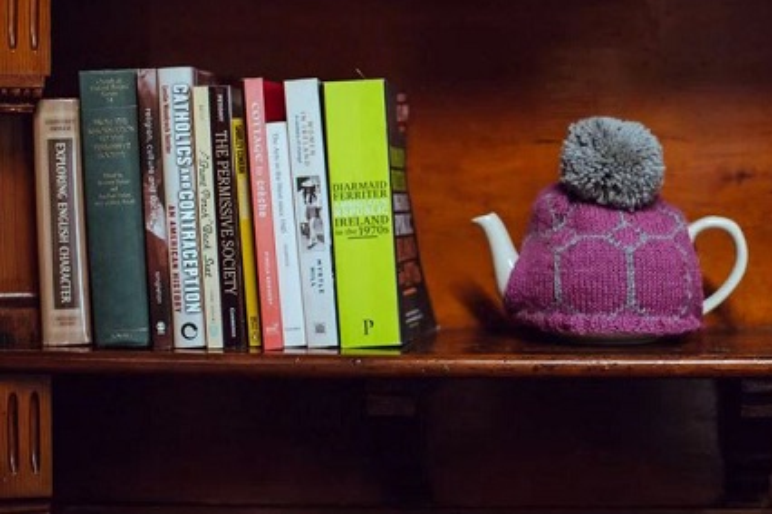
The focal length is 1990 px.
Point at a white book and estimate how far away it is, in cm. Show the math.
Position in the image: (180, 205)
Endpoints: (176, 67), (187, 346)
Size in pixels = sqrt((187 - 176)^2 + (346 - 67)^2) = 279 px
True size ≈ 23.7 cm
Depth = focal length * true size / size in pixels = 1990 * 23.7 / 279 = 169.0 cm
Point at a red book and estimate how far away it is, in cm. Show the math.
Position in the image: (260, 194)
Endpoints: (260, 78), (270, 350)
Size in pixels = sqrt((270 - 260)^2 + (350 - 78)^2) = 272 px
True size ≈ 23.2 cm
Depth = focal length * true size / size in pixels = 1990 * 23.2 / 272 = 169.7 cm
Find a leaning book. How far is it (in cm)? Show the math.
Position in the image: (60, 223)
Endpoints: (55, 98), (66, 344)
Size in pixels = sqrt((66 - 55)^2 + (344 - 98)^2) = 246 px
True size ≈ 20.9 cm
Depth = focal length * true size / size in pixels = 1990 * 20.9 / 246 = 169.1 cm
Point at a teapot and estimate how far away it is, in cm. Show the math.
Position in the image: (609, 245)
Endpoints: (479, 216), (729, 292)
Size in pixels = sqrt((729 - 479)^2 + (292 - 216)^2) = 261 px
True size ≈ 22.2 cm
Depth = focal length * true size / size in pixels = 1990 * 22.2 / 261 = 169.3 cm
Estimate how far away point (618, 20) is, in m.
1.849
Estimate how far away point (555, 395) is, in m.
1.849
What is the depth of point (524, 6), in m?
1.852
